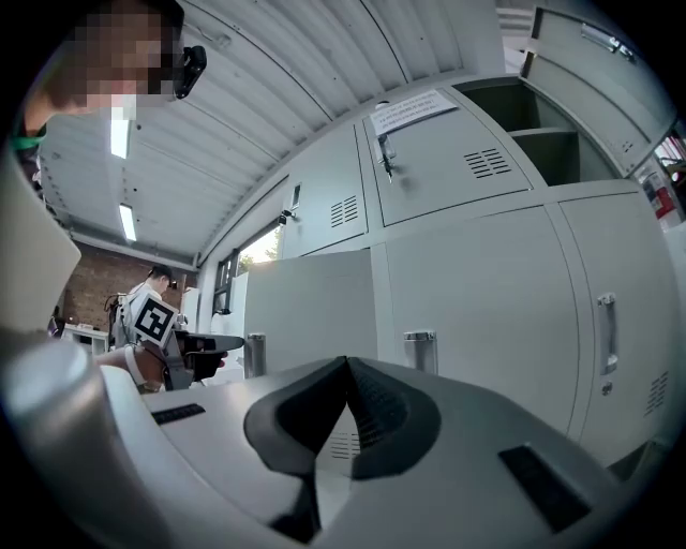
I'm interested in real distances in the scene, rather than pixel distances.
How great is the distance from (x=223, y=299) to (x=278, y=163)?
8.786 feet

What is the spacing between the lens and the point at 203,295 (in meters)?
2.717

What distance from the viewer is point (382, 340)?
23.4cm

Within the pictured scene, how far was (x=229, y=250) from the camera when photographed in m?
2.806

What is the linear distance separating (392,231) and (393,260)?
0.052 meters

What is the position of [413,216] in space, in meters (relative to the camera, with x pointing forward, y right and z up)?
(0.249, 0.109, 0.102)

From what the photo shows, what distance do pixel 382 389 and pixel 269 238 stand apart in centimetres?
243.1

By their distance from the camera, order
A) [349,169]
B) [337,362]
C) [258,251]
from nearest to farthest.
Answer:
[337,362] < [349,169] < [258,251]

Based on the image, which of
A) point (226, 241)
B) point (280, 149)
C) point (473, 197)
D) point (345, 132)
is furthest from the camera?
point (226, 241)

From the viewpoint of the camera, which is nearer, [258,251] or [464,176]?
[464,176]

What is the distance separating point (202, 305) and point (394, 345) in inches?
154.85

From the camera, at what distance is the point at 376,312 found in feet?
0.818

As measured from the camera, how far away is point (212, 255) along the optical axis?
2909 mm

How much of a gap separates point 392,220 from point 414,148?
0.179 m

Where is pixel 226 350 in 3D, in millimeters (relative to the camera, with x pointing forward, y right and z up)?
(235, -215, -128)

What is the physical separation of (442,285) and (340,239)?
0.207 metres

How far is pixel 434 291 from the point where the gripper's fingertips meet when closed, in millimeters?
167

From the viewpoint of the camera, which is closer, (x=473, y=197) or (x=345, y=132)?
(x=473, y=197)

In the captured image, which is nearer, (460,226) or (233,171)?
(460,226)

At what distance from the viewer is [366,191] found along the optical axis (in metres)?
0.315

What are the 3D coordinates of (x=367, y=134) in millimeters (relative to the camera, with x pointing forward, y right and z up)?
(355, 53, 390)

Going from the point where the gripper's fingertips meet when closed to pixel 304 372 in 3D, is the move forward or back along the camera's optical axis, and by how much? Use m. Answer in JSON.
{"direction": "back", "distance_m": 0.020}

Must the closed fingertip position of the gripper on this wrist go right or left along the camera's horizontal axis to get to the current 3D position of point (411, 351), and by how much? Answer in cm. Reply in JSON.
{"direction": "right", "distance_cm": 9.5}

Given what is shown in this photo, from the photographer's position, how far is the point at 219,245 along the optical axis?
2639mm

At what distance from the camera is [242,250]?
2712 mm

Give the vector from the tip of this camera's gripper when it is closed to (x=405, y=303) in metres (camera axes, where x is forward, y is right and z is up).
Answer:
(0.121, 0.092, 0.015)

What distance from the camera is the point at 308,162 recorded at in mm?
480
